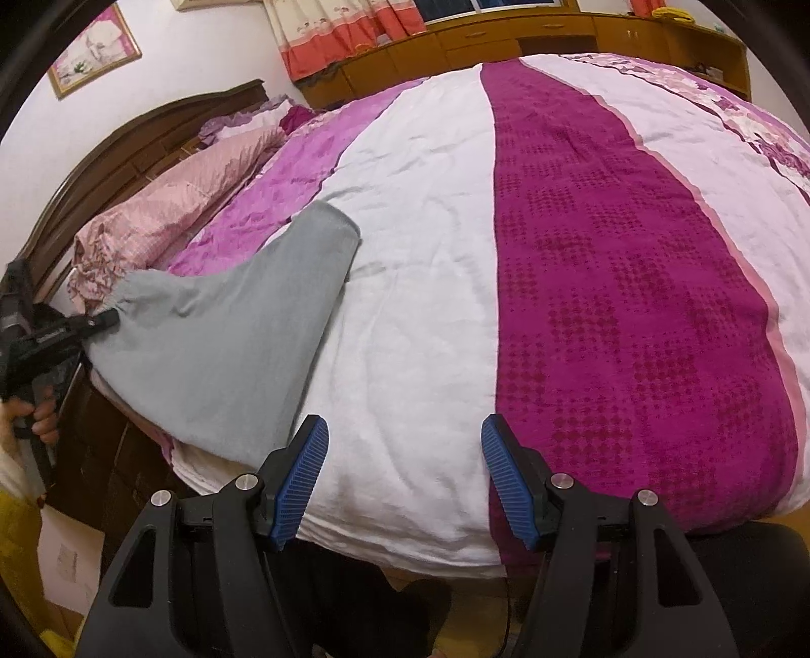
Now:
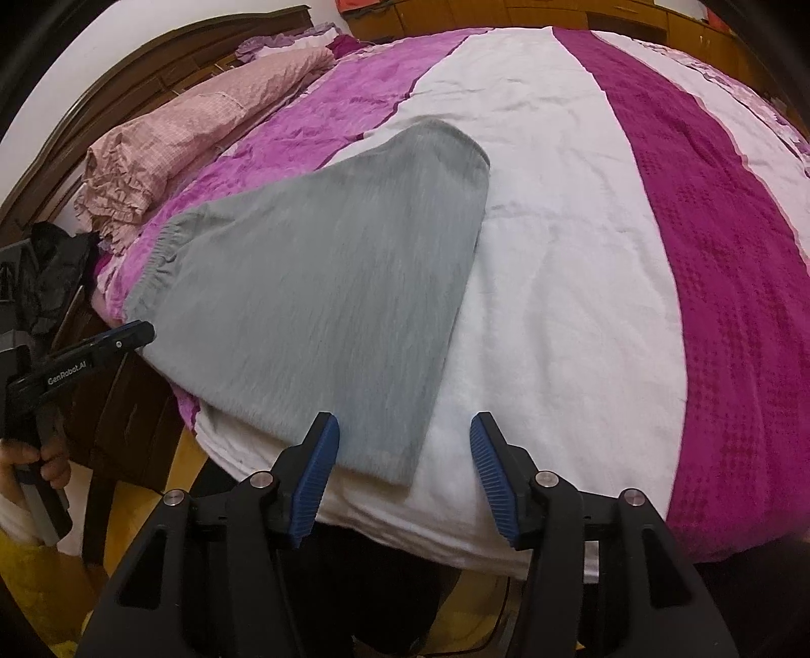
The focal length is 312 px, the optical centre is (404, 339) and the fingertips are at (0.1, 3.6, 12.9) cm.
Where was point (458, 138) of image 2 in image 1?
[333, 217]
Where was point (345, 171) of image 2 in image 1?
[261, 259]
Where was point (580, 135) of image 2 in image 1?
[448, 179]
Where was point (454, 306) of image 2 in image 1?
[310, 350]
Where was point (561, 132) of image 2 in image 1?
[433, 182]
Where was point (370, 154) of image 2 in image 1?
[277, 243]
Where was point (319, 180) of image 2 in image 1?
[246, 268]
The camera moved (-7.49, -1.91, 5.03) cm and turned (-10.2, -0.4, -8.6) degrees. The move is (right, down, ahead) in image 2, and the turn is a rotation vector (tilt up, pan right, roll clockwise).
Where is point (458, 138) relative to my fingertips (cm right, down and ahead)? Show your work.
Same point in image 1: (333, 217)
Lens distortion: too large to triangulate
Depth by eye ≈ 17.4 cm
Right of the camera ≈ 3.6 cm
Down from the camera ≈ -13.4 cm
Offset = (right, down, depth) - fingertips = (3.6, -13.4, 17.4) - (0.1, 3.6, 12.9) = (3.5, -17.0, 4.5) cm
Between the fingers? no
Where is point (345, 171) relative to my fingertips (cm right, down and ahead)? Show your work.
Same point in image 1: (261, 259)
Lens distortion: too large to triangulate
Depth by eye ≈ 19.8 cm
Right of the camera ≈ -4.3 cm
Down from the camera ≈ -12.1 cm
Offset = (right, down, depth) - fingertips = (-4.3, -12.1, 19.8) - (0.1, 3.6, 12.9) = (-4.4, -15.7, 6.9) cm
Between the fingers? no
